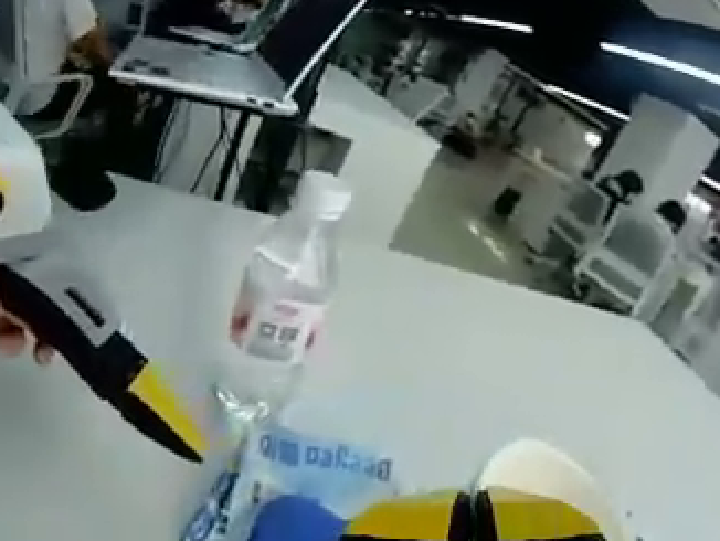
Query: Looking at this photo, what's the depth of the point at column 484, row 352, in feet? Number only.
Result: 1.8
Query: How far away does the point at column 648, row 535 sit from the point where this was shot, in feet? Number only.
Result: 1.1
Query: How far does the point at column 705, row 76 lie from the point of view of this shot, in feet? Number only.
Result: 10.7
Query: Depth reading at the point at column 648, row 69, in feet? Number only.
Result: 13.6
Query: How far are the point at column 705, row 76 and the point at column 648, row 69 from each other, in feet? Number only.
Result: 3.2
Query: The point at column 387, row 54 nearer to the lens than the point at column 482, row 385? (Y/N)
Result: N
